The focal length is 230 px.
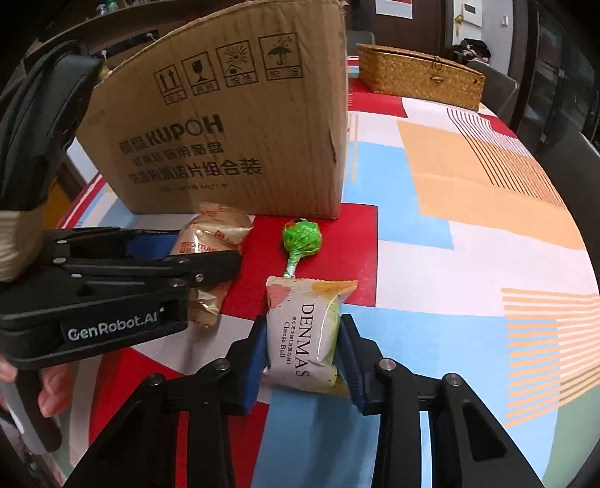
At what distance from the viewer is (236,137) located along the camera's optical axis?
0.114m

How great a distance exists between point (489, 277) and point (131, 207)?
0.335 metres

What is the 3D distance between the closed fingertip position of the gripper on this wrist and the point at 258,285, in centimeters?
3.9

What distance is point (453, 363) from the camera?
0.104 meters

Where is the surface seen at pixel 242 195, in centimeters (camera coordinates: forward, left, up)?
(15.9, 4.4, 4.5)

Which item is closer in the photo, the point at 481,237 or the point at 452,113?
the point at 481,237

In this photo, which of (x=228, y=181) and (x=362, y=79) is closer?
(x=228, y=181)

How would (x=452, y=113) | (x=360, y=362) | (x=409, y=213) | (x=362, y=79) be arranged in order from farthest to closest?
1. (x=362, y=79)
2. (x=452, y=113)
3. (x=409, y=213)
4. (x=360, y=362)

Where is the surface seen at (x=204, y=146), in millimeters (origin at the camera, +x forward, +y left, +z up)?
(121, 60, 69)

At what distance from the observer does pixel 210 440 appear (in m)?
0.042

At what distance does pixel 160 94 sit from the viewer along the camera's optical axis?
0.284 ft

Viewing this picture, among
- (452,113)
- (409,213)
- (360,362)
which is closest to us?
(360,362)

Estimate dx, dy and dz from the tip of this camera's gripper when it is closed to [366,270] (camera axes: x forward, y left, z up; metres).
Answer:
(0.015, -0.039, 0.029)

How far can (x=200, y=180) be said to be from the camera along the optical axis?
149 mm

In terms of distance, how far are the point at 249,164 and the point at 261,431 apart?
0.505ft

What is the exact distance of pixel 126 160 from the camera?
5.28 inches

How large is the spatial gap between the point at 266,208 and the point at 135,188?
13.2cm

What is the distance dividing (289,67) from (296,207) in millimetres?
99

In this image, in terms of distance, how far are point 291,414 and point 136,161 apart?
205 mm

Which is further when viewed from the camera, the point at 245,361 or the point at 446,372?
the point at 446,372

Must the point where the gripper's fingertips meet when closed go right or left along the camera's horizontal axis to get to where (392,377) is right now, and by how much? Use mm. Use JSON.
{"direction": "right", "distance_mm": 28}

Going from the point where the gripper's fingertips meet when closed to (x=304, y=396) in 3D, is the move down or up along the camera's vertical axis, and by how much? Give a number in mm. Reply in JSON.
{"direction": "down", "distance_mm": 36}

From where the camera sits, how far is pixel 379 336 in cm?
12.0

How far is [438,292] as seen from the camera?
129 mm

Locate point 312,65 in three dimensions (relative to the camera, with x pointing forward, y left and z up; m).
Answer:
(0.073, -0.004, 0.082)

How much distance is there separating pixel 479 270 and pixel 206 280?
179 millimetres

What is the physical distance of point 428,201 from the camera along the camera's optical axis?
17.1 centimetres
